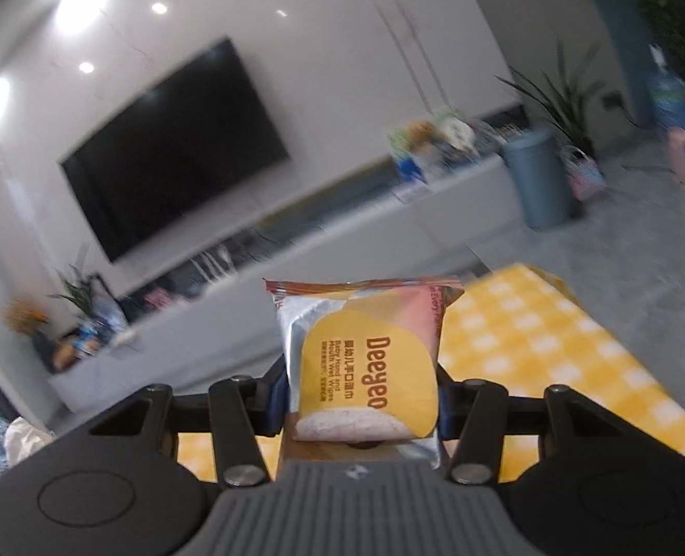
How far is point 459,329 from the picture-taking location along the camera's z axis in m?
0.48

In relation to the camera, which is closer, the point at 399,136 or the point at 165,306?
the point at 399,136

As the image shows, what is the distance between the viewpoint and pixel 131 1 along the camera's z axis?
4.635 ft

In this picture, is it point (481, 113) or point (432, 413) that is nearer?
point (432, 413)

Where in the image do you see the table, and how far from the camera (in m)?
(546, 336), 0.387 m

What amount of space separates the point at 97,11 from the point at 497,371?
240.0cm

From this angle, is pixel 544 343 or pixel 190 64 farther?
pixel 190 64

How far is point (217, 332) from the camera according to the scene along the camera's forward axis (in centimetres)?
182.6

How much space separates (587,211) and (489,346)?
1316 millimetres

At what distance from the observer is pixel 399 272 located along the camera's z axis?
169.6 centimetres

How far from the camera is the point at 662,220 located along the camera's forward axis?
1024 mm

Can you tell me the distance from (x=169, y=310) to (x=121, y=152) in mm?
843

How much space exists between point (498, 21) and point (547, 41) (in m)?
0.28

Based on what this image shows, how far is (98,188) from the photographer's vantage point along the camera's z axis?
1.69 m

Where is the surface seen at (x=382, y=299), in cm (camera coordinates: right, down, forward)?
(1.3, 0.7, 12.2)

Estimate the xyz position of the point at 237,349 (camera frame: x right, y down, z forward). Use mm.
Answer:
(-516, 347, 1836)

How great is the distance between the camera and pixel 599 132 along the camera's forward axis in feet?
5.44

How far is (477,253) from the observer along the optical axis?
153.6 centimetres

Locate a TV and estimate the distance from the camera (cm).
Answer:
(174, 150), 163.5 cm
